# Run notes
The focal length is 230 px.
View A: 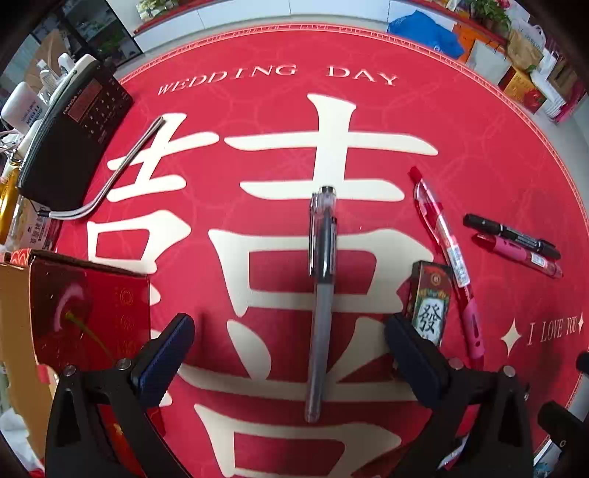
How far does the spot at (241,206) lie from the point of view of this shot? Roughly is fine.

137 millimetres.

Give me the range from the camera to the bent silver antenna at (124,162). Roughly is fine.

157 millimetres.

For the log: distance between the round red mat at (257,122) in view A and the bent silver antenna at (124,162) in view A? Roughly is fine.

129 millimetres.

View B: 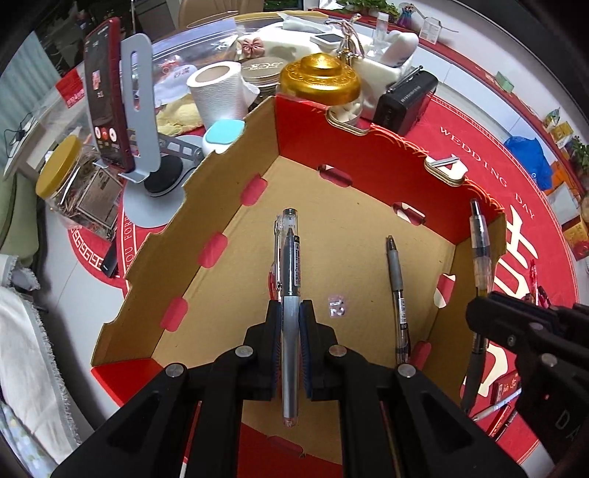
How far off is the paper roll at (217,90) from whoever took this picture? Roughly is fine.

190 millimetres.

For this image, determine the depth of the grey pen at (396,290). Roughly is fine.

199 millimetres.

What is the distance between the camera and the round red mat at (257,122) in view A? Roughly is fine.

150 millimetres.

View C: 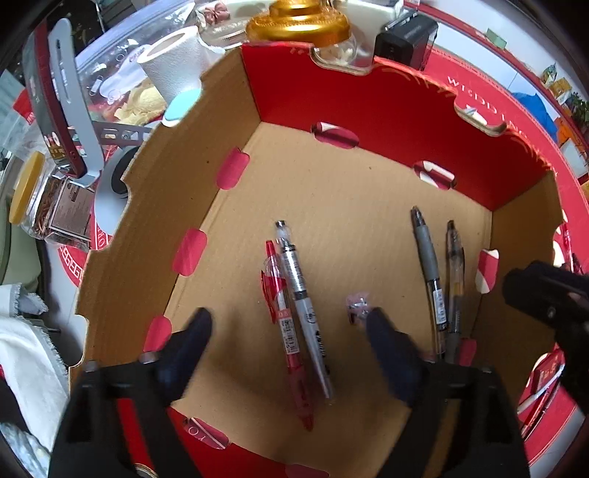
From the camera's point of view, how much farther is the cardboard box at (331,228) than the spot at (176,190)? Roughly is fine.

29 millimetres.

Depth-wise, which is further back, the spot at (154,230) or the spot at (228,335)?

The spot at (228,335).

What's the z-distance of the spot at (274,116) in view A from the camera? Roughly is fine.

150 millimetres.

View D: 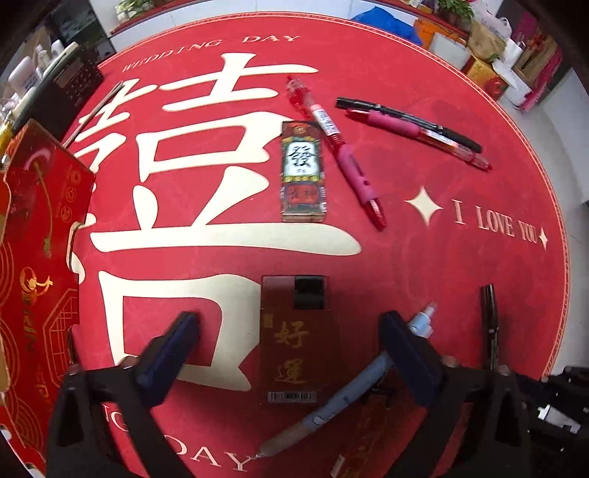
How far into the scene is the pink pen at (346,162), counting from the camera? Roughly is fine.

125 millimetres.

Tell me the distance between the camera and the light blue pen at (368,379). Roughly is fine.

98 millimetres.

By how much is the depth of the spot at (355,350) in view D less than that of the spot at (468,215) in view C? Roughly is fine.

41 millimetres.

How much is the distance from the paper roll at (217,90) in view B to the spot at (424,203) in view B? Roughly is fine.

249 millimetres.

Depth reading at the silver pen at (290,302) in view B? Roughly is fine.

120 millimetres.

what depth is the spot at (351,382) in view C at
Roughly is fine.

137 millimetres.

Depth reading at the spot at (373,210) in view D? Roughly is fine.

120 millimetres.

